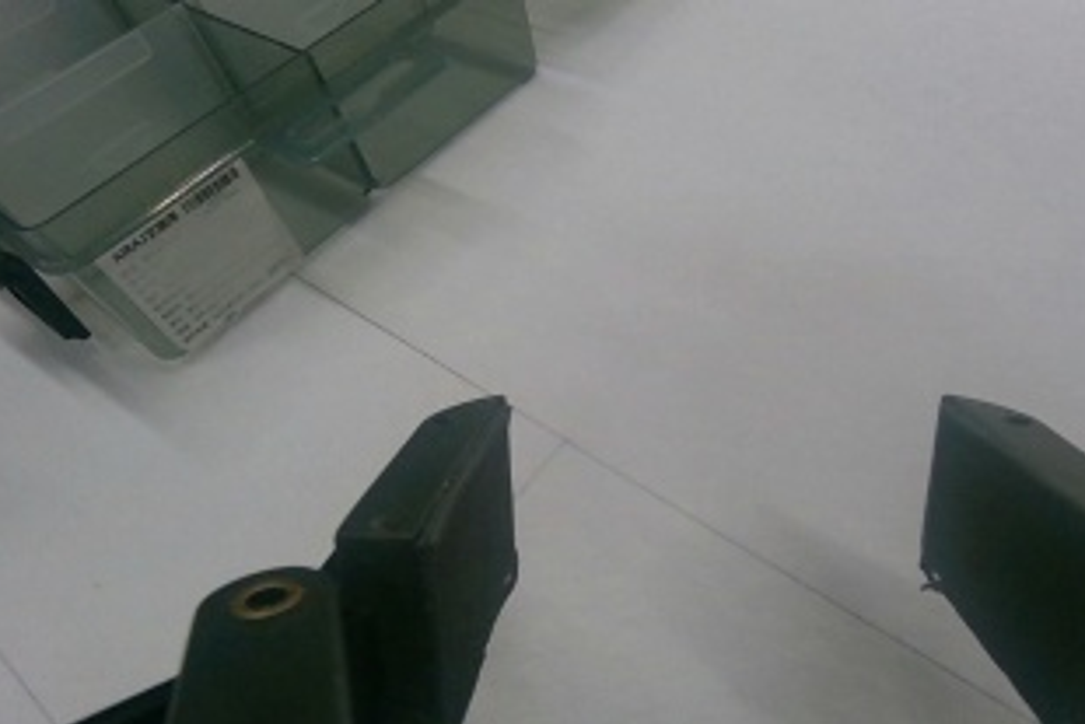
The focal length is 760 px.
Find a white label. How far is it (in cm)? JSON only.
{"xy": [194, 267], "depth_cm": 15.9}
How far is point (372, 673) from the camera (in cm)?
7.1
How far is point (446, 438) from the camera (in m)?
0.089
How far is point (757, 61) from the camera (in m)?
0.207
